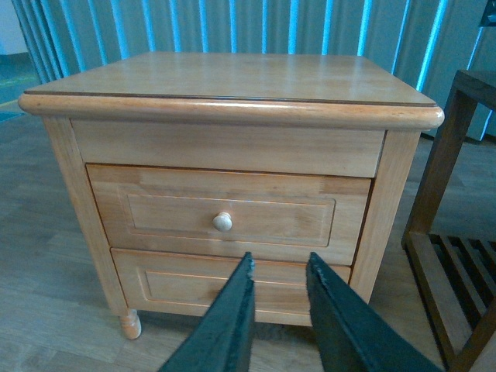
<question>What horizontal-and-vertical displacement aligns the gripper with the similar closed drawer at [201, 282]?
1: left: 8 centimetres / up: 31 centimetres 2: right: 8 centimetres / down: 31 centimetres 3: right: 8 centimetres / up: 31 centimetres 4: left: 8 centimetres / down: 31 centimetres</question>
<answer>4: left: 8 centimetres / down: 31 centimetres</answer>
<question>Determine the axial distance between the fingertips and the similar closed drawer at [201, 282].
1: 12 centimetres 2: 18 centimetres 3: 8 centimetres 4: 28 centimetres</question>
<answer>4: 28 centimetres</answer>
